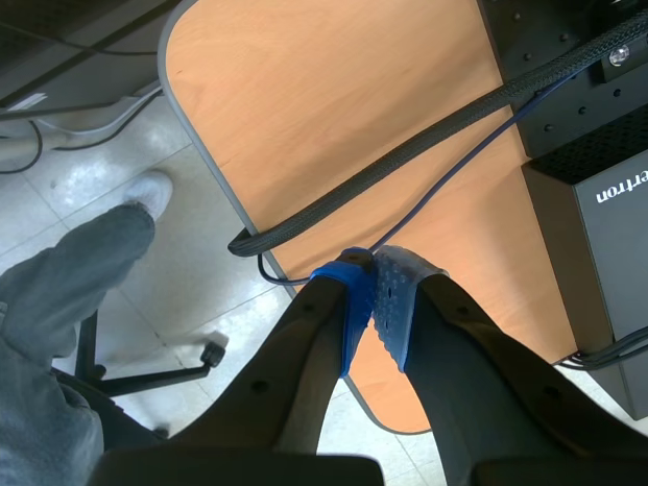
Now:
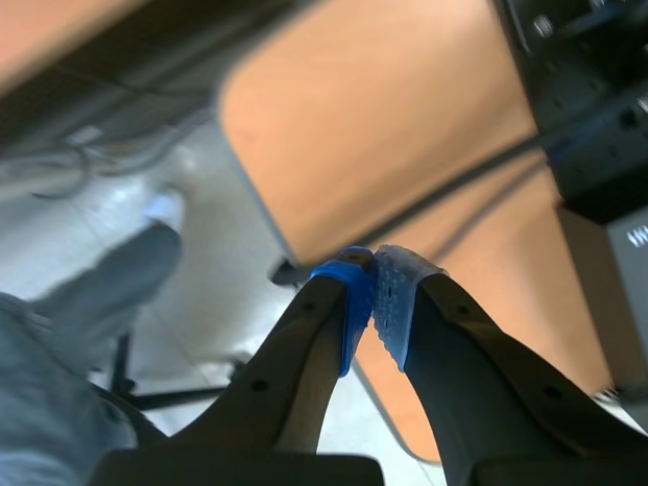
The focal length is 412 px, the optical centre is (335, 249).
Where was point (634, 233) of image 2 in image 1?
[603, 193]
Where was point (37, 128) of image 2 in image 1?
out of view
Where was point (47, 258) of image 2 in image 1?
[1, 238]
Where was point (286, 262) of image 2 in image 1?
[245, 231]
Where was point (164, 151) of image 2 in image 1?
[124, 124]
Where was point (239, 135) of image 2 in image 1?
[186, 90]
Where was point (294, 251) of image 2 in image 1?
[251, 218]
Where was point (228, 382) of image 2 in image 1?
[202, 364]
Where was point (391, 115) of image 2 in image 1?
[351, 68]
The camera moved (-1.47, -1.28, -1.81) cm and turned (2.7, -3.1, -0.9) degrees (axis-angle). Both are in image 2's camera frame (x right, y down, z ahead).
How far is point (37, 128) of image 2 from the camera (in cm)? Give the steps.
In image 1: out of view, so can't triangulate
Depth ≈ 51.4 cm
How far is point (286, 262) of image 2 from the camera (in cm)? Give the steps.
In image 1: (245, 231)
Lens distortion: small
With the camera's turn undone = (245, 231) rotated by (-2.7, 3.1, 0.9) degrees = (268, 249)
Disparity in x = 268 - 286 = -18 px
Pixels from centre = 268 - 335 = -67 px
Depth = (focal length × move right - pixels from centre × move ahead) / disparity = (412 × (-1.47) - (-67) × (-1.81)) / (-18) = (-605.64 - 121.27) / (-18) = -726.91 / (-18) = 40.4 cm
